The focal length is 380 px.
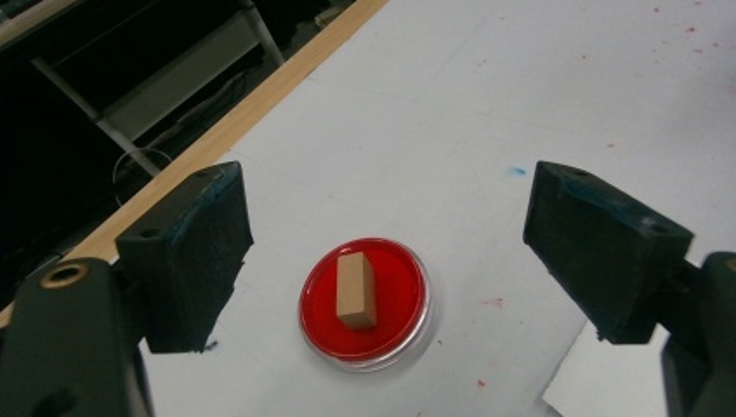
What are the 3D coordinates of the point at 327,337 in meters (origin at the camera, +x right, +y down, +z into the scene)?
(-0.023, 0.072, 0.209)

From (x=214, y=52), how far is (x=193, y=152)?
1367 millimetres

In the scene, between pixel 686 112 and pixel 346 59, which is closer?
pixel 686 112

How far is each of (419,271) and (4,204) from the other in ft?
5.464

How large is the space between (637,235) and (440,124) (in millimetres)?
248

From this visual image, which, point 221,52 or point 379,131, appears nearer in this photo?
point 379,131

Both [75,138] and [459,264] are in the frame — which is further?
[75,138]

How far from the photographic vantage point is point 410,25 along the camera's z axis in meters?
0.424

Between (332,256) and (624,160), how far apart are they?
0.192 meters

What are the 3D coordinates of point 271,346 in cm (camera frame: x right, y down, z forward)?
(-6.0, 8.5, 23.2)

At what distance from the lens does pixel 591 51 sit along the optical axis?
0.993 ft

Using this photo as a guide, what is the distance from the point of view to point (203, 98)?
1.606 meters

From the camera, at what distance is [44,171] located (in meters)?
1.314

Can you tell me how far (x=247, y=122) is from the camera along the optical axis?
0.430 metres

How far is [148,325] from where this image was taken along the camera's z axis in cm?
7.2

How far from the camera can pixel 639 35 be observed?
0.296m

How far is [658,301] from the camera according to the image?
0.235 feet

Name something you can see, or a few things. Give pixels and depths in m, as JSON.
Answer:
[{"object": "small wooden stamp block", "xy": [356, 291], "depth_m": 0.194}]
